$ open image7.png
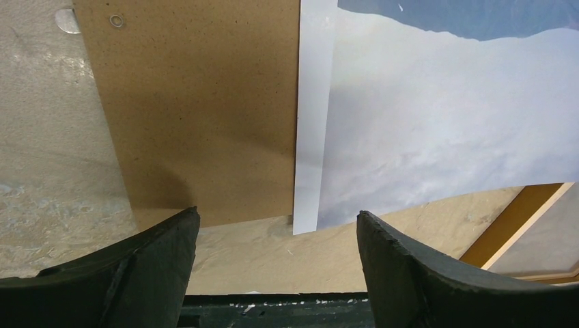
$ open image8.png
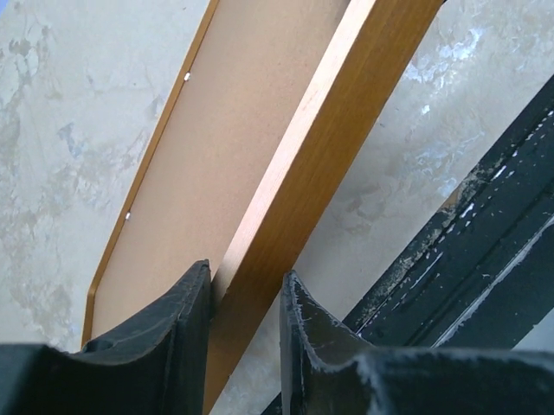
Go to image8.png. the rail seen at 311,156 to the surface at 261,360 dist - 354 mm
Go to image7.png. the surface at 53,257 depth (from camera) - 151 mm
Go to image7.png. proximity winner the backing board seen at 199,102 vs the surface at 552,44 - The backing board seen at 199,102
